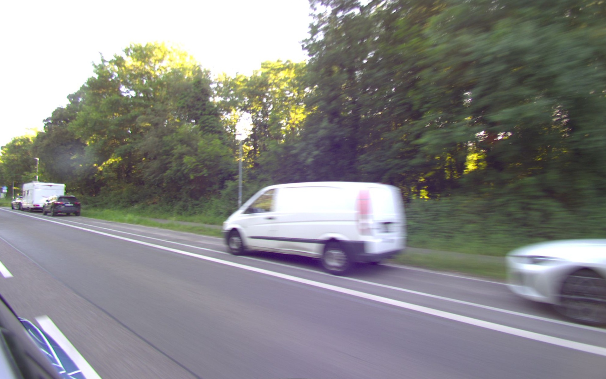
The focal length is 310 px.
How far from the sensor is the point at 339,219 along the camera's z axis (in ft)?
20.3

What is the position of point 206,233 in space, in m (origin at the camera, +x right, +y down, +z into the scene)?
(-4.15, 1.97, 14.20)

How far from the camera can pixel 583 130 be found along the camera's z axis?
8933 mm

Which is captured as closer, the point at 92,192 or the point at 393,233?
the point at 393,233

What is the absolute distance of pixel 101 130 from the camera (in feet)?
91.9

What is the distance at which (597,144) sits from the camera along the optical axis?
33.6 feet

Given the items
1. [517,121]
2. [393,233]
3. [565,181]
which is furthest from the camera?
[565,181]

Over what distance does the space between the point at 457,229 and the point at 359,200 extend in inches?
267

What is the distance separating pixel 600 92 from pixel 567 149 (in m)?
1.91

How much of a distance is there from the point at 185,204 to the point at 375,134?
15243 mm

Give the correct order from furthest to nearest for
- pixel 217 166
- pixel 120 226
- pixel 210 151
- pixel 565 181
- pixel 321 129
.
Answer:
pixel 217 166, pixel 210 151, pixel 120 226, pixel 321 129, pixel 565 181

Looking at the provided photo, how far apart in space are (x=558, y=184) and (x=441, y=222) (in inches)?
144

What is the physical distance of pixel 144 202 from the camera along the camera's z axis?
30504mm

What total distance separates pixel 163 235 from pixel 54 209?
52.4 feet

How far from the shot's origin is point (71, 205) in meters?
24.4

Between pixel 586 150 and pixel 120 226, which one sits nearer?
pixel 586 150

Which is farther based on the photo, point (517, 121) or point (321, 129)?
point (321, 129)

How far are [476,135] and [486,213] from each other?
3.10 m

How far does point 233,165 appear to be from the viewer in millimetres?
22291

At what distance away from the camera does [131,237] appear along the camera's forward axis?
12017mm

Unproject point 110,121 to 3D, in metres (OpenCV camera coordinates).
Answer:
(-16.67, -5.79, 27.94)

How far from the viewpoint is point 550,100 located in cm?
802

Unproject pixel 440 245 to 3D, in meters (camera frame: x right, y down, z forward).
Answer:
(4.71, 1.83, 10.45)
